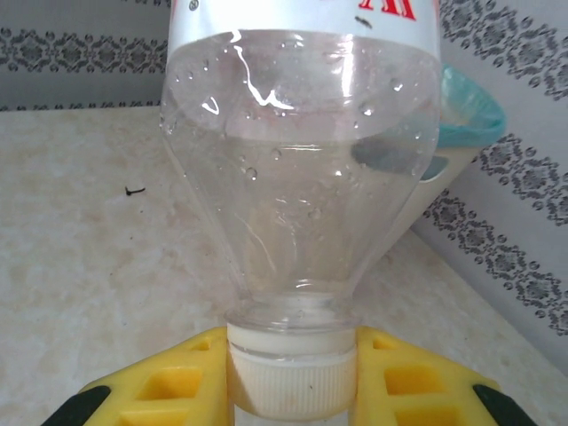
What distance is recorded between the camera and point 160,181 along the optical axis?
1.824ft

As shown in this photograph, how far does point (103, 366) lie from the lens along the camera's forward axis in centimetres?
34.3

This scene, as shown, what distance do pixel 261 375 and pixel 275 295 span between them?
0.055 ft

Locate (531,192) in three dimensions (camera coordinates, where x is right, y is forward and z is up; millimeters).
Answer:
(377, 527, 38)

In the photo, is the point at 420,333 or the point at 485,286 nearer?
the point at 420,333

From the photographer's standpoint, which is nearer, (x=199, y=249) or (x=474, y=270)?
(x=199, y=249)

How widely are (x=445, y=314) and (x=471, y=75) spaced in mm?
380

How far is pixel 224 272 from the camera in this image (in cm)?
47.0

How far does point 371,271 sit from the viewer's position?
56.2cm

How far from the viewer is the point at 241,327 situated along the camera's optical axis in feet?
0.247

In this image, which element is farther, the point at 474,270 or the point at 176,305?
the point at 474,270

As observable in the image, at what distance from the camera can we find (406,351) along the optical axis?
77 millimetres

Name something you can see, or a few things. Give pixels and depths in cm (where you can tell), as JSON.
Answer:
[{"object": "white cap", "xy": [291, 382], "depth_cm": 7.1}, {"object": "bin", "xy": [466, 120]}]

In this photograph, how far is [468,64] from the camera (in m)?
0.549

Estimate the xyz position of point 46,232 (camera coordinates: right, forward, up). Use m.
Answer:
(-0.294, 0.428, -0.020)

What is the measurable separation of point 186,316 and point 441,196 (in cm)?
48.3

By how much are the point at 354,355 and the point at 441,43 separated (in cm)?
63.4

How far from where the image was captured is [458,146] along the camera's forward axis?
0.899 feet
